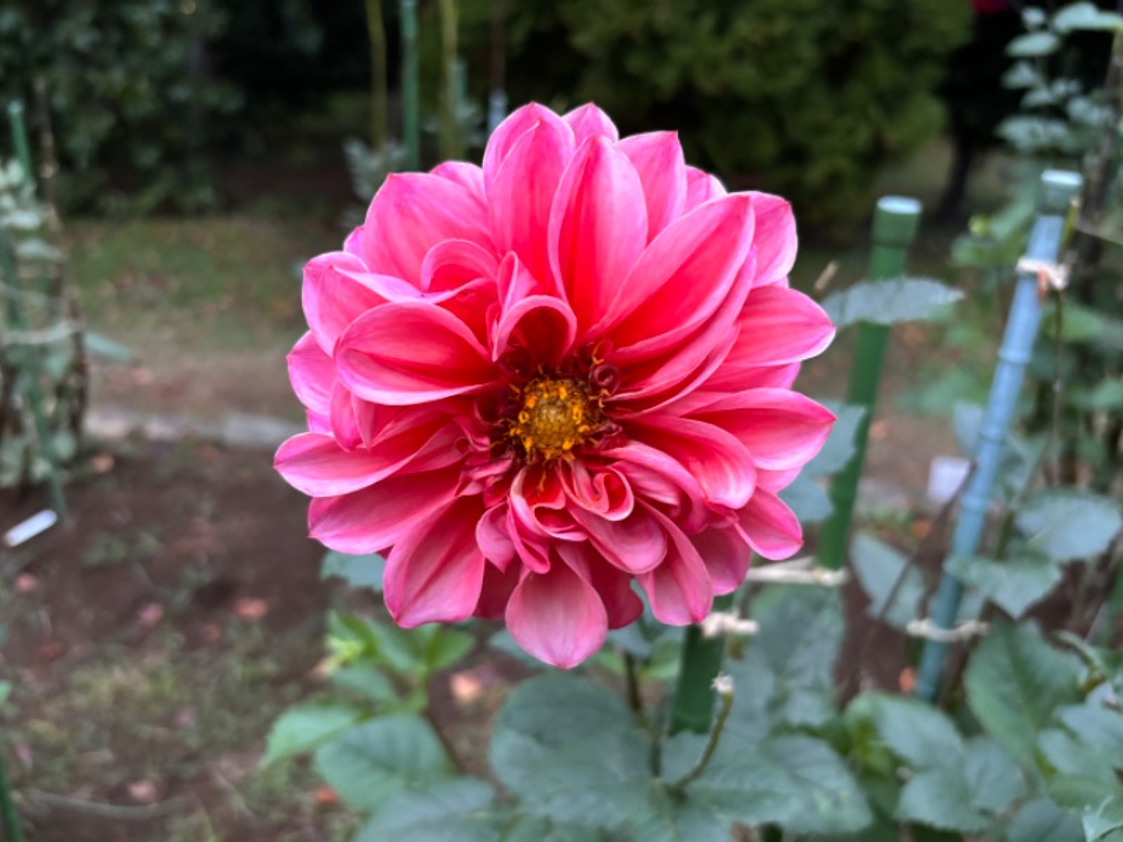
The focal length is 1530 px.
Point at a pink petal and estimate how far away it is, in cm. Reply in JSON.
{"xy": [597, 228], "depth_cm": 37.5}
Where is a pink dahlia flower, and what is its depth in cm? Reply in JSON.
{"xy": [559, 383], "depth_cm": 38.9}
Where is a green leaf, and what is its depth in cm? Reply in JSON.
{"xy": [778, 785], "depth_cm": 43.4}
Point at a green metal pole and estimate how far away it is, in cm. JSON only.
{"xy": [866, 368], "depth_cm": 59.1}
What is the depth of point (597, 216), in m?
0.37
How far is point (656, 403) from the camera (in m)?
0.38
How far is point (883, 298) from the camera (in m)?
0.46
